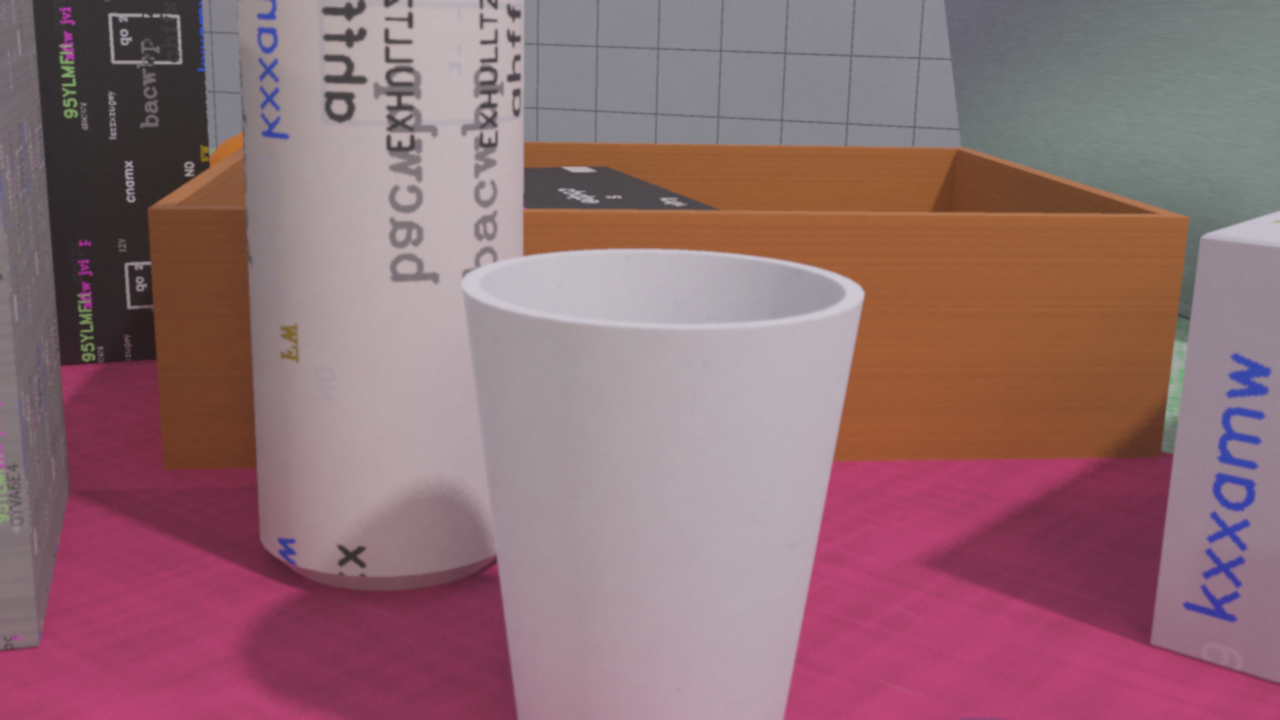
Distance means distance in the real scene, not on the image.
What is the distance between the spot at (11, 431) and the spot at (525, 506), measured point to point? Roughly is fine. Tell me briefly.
That's roughly 12 cm.

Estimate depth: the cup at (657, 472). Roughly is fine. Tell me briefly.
Close to 22 cm.

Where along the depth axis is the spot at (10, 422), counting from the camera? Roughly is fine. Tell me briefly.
About 28 cm from the camera.

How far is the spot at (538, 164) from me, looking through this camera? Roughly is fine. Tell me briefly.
Its depth is about 59 cm.

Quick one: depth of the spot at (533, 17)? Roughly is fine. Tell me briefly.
About 111 cm.

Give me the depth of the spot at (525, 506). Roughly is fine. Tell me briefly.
It's about 23 cm away.

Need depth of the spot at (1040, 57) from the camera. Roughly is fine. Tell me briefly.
I'd estimate 72 cm.

